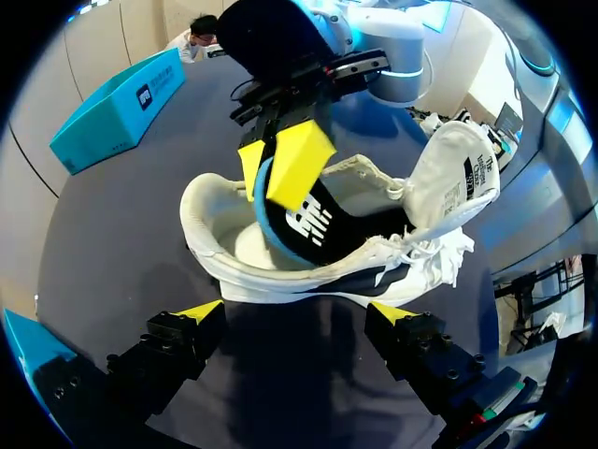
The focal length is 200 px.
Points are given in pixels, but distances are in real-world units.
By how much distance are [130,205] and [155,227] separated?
0.080 meters

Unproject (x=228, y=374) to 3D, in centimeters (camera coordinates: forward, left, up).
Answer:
(14.9, 6.8, -14.5)

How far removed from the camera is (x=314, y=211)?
118mm

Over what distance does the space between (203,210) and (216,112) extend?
1.117ft

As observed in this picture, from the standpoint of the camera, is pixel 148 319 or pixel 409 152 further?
pixel 409 152

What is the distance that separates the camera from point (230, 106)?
34.2 centimetres

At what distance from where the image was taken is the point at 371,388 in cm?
14.8

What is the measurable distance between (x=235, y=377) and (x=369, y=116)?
19.41 inches

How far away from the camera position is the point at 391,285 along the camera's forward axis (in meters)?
0.154

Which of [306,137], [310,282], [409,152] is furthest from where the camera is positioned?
[409,152]

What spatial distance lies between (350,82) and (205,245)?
0.139 m

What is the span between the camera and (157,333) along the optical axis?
2.12 inches

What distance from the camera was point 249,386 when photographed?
0.146m

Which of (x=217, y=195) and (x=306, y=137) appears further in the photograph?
(x=217, y=195)

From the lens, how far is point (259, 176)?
9.1cm

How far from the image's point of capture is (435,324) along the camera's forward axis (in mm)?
61

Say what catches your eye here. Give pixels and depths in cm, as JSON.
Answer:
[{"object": "shoe", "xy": [233, 267], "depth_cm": 10.3}]

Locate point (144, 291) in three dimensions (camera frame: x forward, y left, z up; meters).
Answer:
(0.175, 0.182, -0.074)
